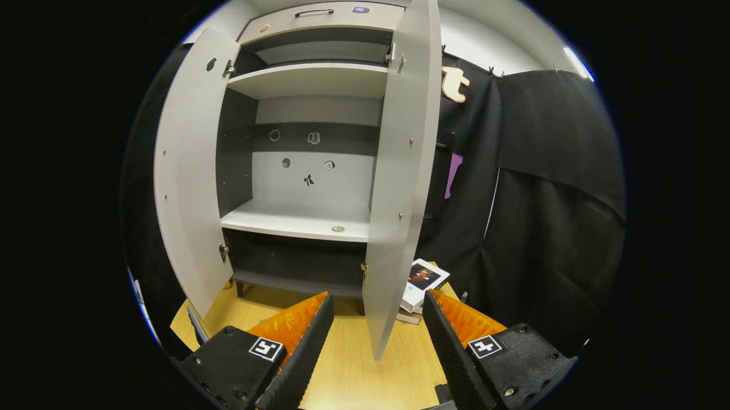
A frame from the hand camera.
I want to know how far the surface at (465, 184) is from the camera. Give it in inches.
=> ~43.6 inches.
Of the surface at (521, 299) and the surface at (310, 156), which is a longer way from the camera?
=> The surface at (521, 299).
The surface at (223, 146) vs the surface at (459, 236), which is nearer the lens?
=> The surface at (223, 146).
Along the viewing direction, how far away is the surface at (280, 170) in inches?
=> ~25.4 inches.
